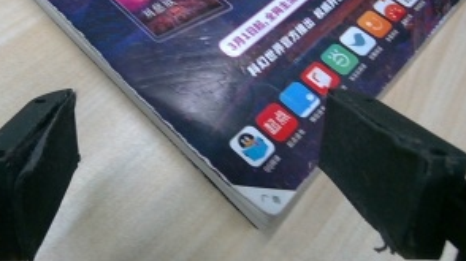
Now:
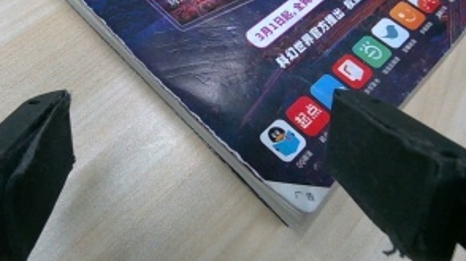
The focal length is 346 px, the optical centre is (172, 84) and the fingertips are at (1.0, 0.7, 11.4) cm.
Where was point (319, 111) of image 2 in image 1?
[287, 117]
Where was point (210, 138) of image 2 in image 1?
[182, 145]
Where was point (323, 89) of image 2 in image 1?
[292, 96]
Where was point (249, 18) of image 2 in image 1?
[223, 28]
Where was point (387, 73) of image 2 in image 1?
[353, 80]
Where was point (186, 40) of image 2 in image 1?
[161, 51]
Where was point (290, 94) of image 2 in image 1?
[260, 101]
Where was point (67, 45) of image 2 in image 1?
[47, 56]
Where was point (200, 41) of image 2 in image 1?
[175, 52]
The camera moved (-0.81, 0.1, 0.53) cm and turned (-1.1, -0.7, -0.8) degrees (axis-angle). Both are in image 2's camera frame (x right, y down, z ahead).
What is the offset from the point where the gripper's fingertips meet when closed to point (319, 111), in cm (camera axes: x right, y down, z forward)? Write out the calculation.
In image 1: (287, 117)
Lens distortion: small
With the camera's turn undone = (287, 117) rotated by (1.1, 0.7, 0.8) degrees = (291, 112)
Disparity in x = 291 − 319 = -28 px
Pixels from centre = 291 − 172 = 119 px
Depth = (focal length × move right − pixels from centre × move ahead) / disparity = (346 × (-0.81) − 119 × 0.53) / (-28) = (-280.26 − 63.07) / (-28) = -343.33 / (-28) = 12.3 cm
Right of the camera = (x − centre x) × depth / focal length = (319 − 172) × 12.3 / 346 = 5.2 cm
Down from the camera = (y − centre y) × depth / focal length = (111 − 84) × 12.3 / 346 = 1.0 cm
From the fingertips = (right, down, depth) − fingertips = (5.2, 1.0, 12.3) − (1.0, 0.7, 11.4) = (4.2, 0.3, 0.9) cm
If I closed now, would that point be between the fingertips? maybe
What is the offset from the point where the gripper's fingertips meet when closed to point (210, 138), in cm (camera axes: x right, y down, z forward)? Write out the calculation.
In image 1: (182, 145)
Lens distortion: small
With the camera's turn undone = (182, 145) rotated by (1.1, 0.7, 0.8) degrees = (185, 138)
Disparity in x = 185 − 210 = -25 px
Pixels from centre = 185 − 172 = 13 px
Depth = (focal length × move right − pixels from centre × move ahead) / disparity = (346 × (-0.81) − 13 × 0.53) / (-25) = (-280.26 − 6.89) / (-25) = -287.15 / (-25) = 11.5 cm
Right of the camera = (x − centre x) × depth / focal length = (210 − 172) × 11.5 / 346 = 1.3 cm
Down from the camera = (y − centre y) × depth / focal length = (138 − 84) × 11.5 / 346 = 1.8 cm
From the fingertips = (right, down, depth) − fingertips = (1.3, 1.8, 11.5) − (1.0, 0.7, 11.4) = (0.3, 1.1, 0.1) cm
If I closed now, would that point be between the fingertips? maybe
